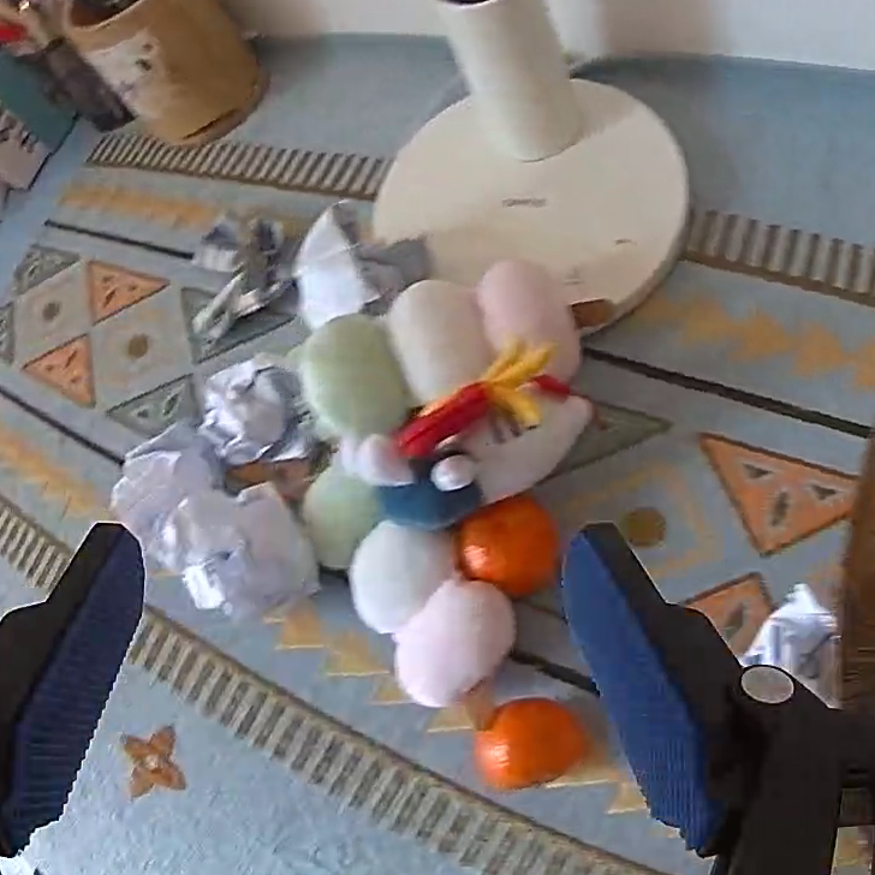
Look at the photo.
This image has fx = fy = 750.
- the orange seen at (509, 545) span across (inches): 1.6
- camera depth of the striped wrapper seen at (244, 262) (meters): 0.413
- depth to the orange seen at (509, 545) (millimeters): 261
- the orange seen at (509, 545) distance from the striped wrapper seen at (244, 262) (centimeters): 22.5
